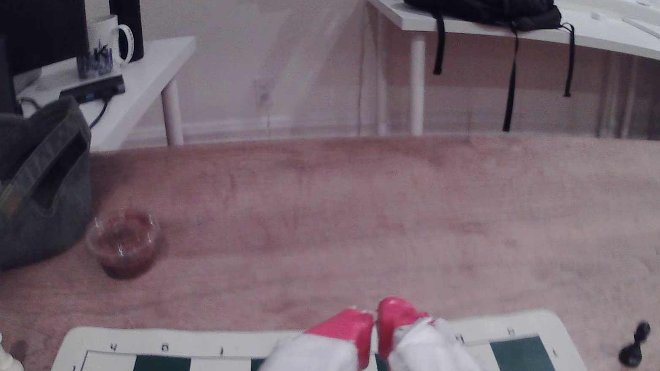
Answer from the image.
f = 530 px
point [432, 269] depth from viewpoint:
400 mm.
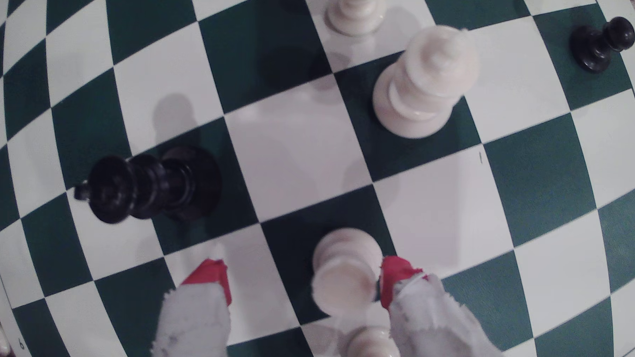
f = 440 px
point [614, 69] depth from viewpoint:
120 mm.
